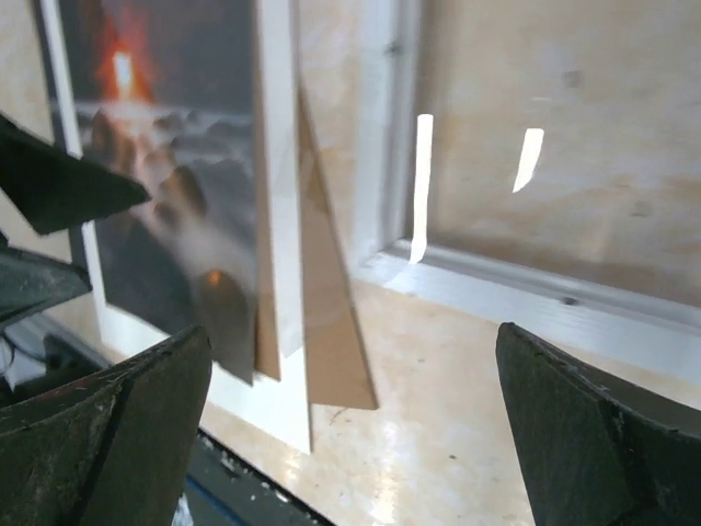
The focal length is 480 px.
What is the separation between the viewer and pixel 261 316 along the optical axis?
331 mm

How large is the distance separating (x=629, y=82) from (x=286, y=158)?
0.180 m

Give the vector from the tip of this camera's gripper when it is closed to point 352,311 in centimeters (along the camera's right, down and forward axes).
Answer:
(0.0, 0.7, 13.0)

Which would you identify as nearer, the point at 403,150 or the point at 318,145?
the point at 403,150

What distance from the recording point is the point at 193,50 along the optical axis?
12.25 inches

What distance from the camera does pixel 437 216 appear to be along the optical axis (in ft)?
0.755

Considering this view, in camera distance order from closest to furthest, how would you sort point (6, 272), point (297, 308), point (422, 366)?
point (6, 272) < point (422, 366) < point (297, 308)

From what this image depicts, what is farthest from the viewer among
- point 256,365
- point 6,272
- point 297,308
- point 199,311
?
point 199,311

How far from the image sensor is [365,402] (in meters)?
0.288

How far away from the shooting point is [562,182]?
0.191m

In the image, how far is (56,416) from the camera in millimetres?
77

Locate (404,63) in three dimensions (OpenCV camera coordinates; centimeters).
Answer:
(2.3, -8.6, 20.3)

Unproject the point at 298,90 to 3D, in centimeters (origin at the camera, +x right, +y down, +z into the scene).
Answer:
(-2.9, -9.6, 26.6)

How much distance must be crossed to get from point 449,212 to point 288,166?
0.350 feet

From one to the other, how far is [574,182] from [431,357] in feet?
0.380

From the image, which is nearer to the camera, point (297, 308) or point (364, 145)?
point (364, 145)

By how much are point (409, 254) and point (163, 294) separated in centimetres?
26.7

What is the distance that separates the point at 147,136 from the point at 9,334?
0.476m

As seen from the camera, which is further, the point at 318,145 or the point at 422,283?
the point at 318,145

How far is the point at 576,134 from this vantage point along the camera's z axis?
7.22 inches

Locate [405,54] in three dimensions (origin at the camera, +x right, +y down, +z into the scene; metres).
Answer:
(0.024, -0.089, 0.202)

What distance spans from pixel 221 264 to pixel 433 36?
0.702 ft

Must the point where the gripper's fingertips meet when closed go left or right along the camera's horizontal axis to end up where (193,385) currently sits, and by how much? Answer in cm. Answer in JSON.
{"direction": "left", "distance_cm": 4.4}

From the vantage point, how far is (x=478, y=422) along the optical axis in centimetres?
24.4

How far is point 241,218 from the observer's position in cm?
32.0

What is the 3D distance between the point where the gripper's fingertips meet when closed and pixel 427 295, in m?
0.074

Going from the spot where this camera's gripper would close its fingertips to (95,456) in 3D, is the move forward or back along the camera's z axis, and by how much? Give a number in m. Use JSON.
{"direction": "back", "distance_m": 0.065}
